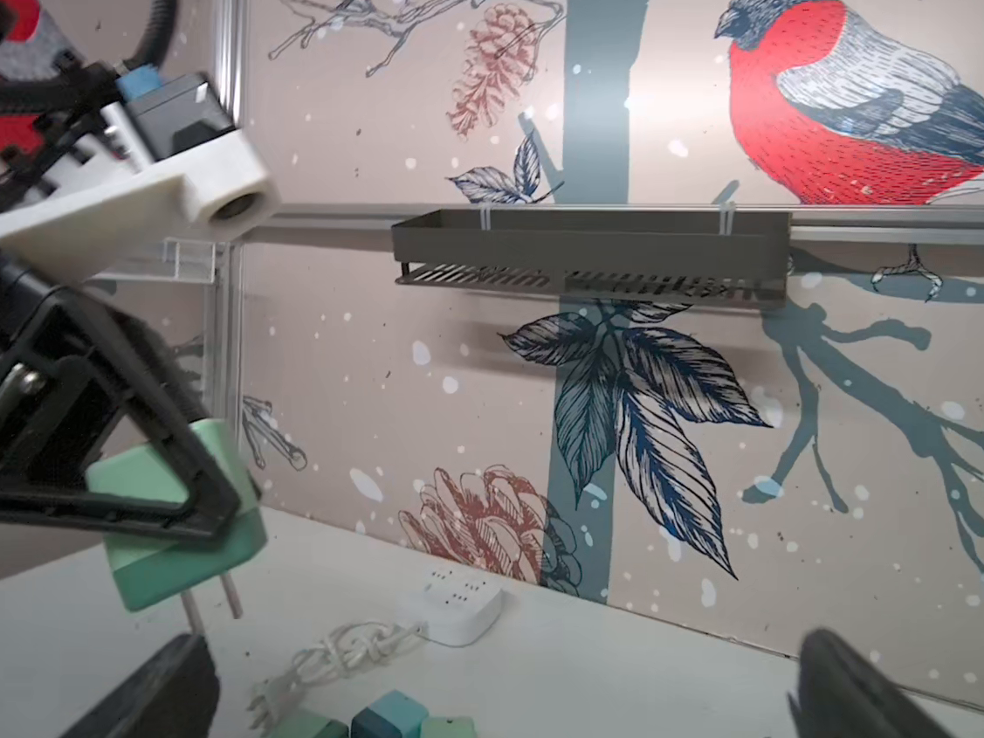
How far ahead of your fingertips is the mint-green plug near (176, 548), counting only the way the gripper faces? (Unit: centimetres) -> 7.2 centimetres.
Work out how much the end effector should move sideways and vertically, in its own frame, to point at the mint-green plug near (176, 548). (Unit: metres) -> Left by 0.099 metres; down by 0.052 metres.
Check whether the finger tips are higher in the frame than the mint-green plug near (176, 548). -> No.
